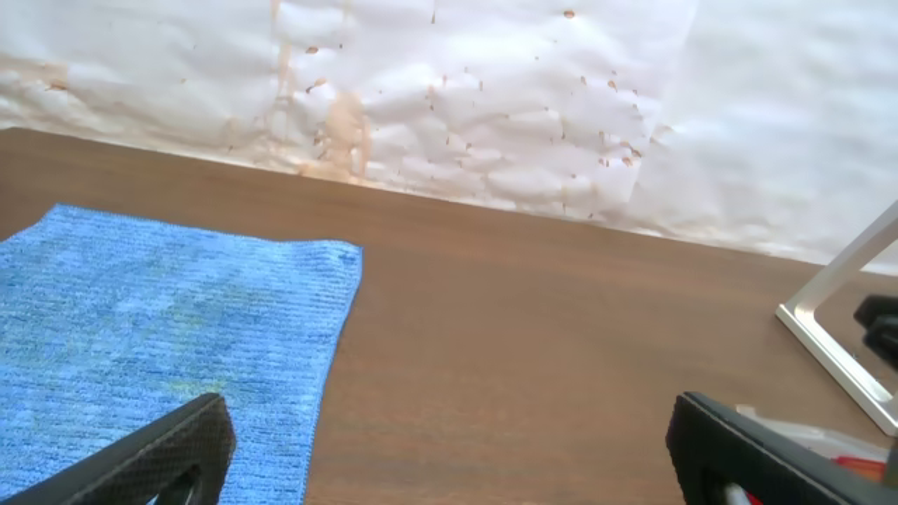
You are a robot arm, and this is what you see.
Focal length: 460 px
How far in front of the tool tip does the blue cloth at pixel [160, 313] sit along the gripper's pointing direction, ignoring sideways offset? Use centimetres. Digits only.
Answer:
20.0
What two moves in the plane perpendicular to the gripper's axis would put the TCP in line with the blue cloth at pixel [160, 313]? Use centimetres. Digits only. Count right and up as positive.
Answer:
[-22.4, -11.9]
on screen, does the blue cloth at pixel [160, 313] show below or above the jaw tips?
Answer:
Above
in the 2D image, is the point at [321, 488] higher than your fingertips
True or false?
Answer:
False
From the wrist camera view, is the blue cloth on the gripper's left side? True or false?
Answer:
True
